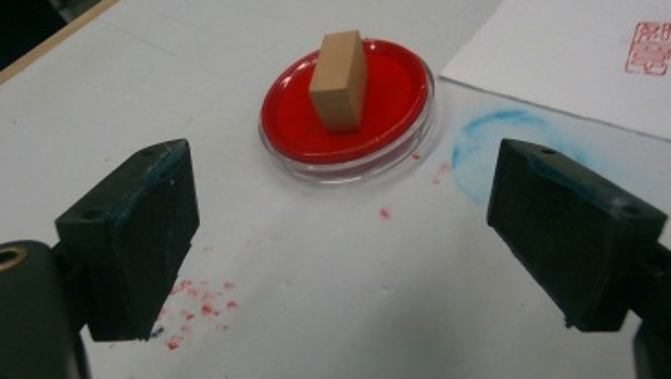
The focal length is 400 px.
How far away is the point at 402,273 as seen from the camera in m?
0.135

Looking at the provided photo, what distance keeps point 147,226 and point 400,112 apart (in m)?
0.111

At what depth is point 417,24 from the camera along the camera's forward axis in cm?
21.5

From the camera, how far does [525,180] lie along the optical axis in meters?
0.094

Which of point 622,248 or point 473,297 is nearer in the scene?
point 622,248

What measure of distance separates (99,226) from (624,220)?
0.089 metres

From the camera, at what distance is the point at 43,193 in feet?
0.718

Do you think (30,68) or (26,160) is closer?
(26,160)

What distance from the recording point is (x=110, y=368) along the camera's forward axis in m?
0.143

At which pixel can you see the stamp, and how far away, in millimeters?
(340, 79), 147 millimeters

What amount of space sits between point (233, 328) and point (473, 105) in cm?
13.2

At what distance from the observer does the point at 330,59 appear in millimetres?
155

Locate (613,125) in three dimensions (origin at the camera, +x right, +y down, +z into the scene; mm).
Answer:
(101, -23, 148)

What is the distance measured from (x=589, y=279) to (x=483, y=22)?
0.162m

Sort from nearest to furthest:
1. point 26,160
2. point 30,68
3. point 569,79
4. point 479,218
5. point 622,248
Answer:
point 622,248
point 479,218
point 569,79
point 26,160
point 30,68

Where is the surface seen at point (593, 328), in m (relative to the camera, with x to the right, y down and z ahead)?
(0.049, 0.027, 0.078)

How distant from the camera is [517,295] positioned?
0.400 feet

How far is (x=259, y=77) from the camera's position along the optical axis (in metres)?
0.226
